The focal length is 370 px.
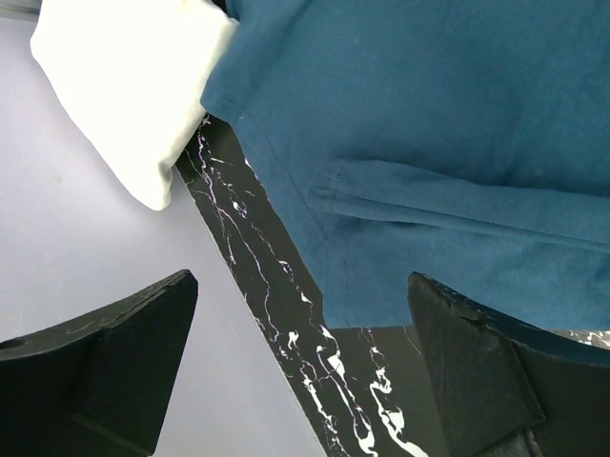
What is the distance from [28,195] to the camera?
341 millimetres

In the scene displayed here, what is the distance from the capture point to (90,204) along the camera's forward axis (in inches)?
14.77

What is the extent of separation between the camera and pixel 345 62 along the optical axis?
0.237 m

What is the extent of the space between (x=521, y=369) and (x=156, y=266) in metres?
0.381

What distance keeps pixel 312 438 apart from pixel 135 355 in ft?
1.106

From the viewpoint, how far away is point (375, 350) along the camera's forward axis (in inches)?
11.25

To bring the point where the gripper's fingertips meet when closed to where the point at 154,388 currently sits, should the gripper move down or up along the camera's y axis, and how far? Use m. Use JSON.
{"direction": "down", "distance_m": 0.027}

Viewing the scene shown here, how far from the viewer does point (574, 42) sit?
0.545ft

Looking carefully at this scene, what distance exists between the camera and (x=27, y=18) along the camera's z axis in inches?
15.98

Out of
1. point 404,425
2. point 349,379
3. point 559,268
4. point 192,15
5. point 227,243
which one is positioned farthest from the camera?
point 227,243

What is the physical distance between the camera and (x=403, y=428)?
11.39 inches

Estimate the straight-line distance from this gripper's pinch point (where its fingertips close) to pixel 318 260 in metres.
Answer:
0.146

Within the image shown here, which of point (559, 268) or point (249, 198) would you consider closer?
point (559, 268)

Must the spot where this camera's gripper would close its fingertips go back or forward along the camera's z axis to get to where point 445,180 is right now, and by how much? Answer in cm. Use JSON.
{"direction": "forward", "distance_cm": 5.1}

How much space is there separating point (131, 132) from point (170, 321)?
27.0cm

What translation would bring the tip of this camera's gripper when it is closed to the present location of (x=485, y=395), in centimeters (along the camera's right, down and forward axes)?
(4.4, 1.9, -6.3)

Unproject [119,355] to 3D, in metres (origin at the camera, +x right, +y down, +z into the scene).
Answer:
(-0.045, 0.030, 0.089)

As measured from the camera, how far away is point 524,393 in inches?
2.80

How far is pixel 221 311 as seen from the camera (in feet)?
1.360

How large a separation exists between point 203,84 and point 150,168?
106mm

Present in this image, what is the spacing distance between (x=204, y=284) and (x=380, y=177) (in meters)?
0.273

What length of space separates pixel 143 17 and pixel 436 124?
23.6 cm

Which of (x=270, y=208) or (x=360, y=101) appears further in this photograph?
(x=270, y=208)

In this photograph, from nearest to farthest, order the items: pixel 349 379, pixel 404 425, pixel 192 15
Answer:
pixel 192 15, pixel 404 425, pixel 349 379

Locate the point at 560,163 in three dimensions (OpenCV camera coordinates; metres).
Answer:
(0.125, -0.034, 0.180)

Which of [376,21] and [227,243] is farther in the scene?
[227,243]

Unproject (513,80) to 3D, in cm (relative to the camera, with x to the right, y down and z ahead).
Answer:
(10.3, -7.6, 18.3)
